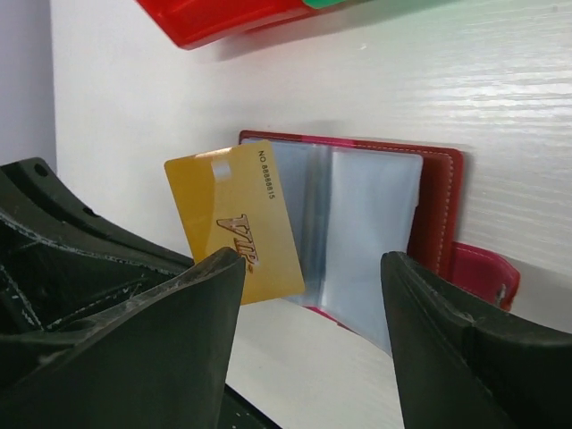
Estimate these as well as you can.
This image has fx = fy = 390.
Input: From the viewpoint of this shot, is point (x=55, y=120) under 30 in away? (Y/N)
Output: Y.
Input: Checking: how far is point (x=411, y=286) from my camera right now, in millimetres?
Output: ~104 mm.
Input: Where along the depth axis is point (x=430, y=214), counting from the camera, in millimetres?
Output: ~172 mm.
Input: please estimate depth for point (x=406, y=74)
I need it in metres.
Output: ~0.180 m.
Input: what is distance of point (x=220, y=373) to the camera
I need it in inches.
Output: ~4.8 in.
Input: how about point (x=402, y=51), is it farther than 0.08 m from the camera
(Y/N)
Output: Y.
